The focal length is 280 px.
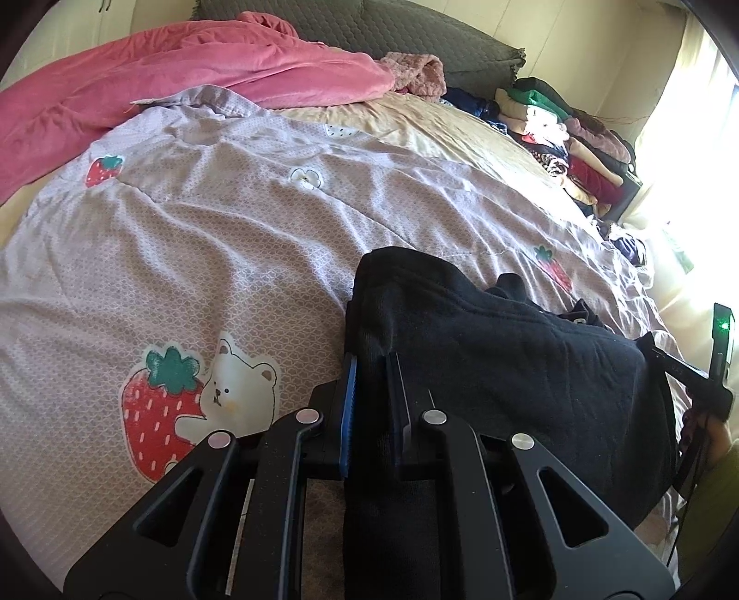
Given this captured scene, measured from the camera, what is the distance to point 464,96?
1.32m

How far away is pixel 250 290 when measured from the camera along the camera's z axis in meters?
0.16

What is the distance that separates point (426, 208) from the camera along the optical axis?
0.27 m

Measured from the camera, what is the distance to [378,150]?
366 millimetres

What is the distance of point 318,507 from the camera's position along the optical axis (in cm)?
10.0

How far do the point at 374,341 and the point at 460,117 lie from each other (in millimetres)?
1292

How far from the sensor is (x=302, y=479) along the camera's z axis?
0.185 ft

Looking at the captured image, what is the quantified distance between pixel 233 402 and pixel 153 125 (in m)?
0.43

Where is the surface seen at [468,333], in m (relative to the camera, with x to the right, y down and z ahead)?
(0.053, 0.021, 0.147)

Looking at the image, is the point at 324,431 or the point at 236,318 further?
the point at 236,318

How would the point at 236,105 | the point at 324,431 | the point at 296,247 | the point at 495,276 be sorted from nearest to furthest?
the point at 324,431, the point at 296,247, the point at 495,276, the point at 236,105

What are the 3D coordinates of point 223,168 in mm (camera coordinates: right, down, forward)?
(-138, -119, 224)

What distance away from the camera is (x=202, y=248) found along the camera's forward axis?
0.550 feet

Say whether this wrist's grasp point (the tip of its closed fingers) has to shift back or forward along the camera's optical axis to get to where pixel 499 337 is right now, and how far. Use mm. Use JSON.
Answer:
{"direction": "forward", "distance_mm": 22}

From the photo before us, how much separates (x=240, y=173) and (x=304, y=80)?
18.14 inches

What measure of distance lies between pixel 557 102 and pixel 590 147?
0.33 meters

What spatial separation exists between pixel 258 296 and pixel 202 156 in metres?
0.19

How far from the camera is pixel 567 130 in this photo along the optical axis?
114.0 cm

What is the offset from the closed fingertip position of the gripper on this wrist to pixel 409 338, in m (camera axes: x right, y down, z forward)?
(0.020, -0.014, 0.003)

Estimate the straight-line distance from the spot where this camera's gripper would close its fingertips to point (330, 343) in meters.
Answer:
0.03

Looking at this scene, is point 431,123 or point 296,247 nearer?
point 296,247

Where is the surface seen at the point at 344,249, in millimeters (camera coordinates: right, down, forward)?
(-18, -32, 202)

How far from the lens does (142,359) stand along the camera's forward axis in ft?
0.37

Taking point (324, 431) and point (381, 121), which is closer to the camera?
point (324, 431)

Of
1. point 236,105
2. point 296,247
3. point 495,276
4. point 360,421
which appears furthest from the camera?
point 236,105

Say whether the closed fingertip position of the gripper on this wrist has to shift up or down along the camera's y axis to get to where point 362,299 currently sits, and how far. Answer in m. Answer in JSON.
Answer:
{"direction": "up", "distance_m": 0.032}

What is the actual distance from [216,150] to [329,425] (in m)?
0.29
